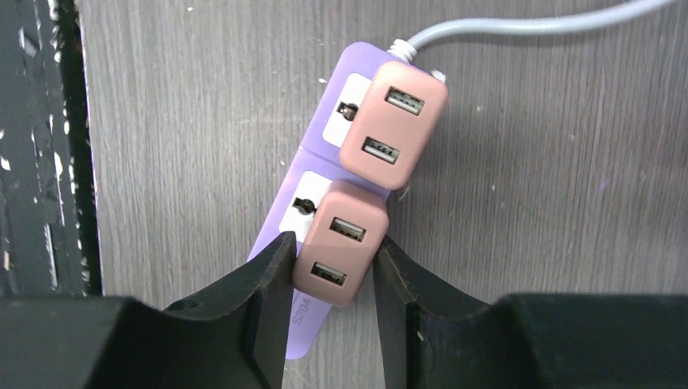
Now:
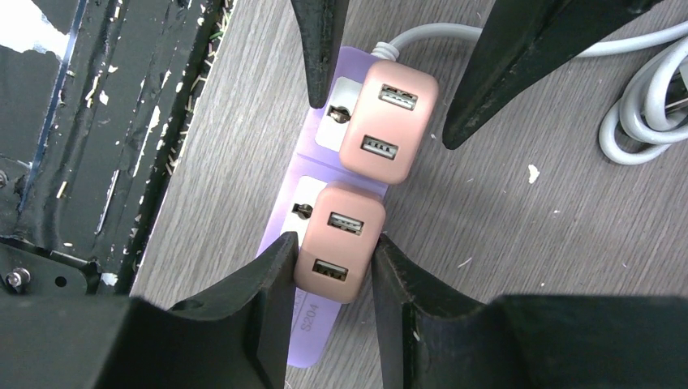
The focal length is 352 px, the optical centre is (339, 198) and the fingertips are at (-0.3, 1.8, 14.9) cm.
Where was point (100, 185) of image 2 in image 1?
[38, 245]
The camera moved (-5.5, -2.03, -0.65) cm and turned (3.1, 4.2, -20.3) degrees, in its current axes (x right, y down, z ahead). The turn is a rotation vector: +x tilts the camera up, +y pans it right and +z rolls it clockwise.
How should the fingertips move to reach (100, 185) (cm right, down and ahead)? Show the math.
Match in image 1: (38, 245)
Lens distortion: small
With the camera's turn undone = (38, 245) rotated by (-3.1, -4.2, 20.3) degrees = (-10, 148)
Shift in x = -10 − 100 = -110 px
Pixels from centre = -10 − 339 = -349 px
Depth = (focal length × move right − pixels from centre × move ahead) ÷ shift = (352 × (-5.5) − (-349) × (-0.65)) ÷ (-110) = (-1936 − 226.85) ÷ (-110) = -2162.85 ÷ (-110) = 19.7 cm
Right of the camera ≈ -13.6 cm
Down from the camera ≈ -0.7 cm
Offset = (right, down, depth) − fingertips = (-13.6, -0.7, 19.7) − (-0.3, 1.8, 14.9) = (-13.3, -2.5, 4.8) cm
Between the fingers? no
